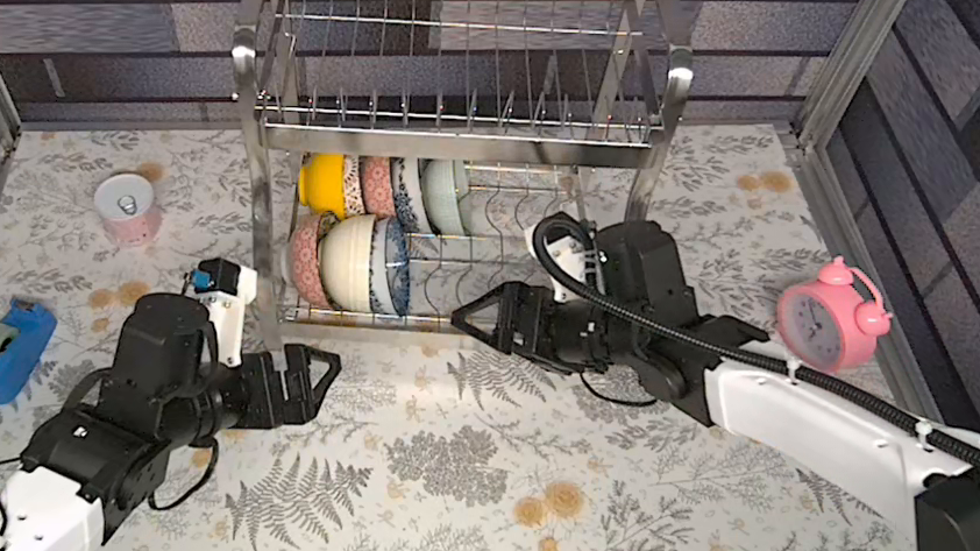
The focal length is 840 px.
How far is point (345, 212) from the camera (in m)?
1.019
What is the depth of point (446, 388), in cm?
97.7
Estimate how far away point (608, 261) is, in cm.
71.0
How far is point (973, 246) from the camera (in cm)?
94.6
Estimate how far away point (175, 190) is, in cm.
116.2
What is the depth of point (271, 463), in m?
0.917
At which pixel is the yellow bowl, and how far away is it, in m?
(321, 178), 1.024 m
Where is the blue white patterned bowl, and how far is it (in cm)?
(416, 186), 99.9 cm
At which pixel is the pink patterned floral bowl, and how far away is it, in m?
(305, 240), 0.943 m
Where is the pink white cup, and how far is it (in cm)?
(125, 200), 107.7 cm
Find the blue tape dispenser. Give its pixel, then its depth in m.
(13, 350), 0.961 m
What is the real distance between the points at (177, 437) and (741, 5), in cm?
91.1
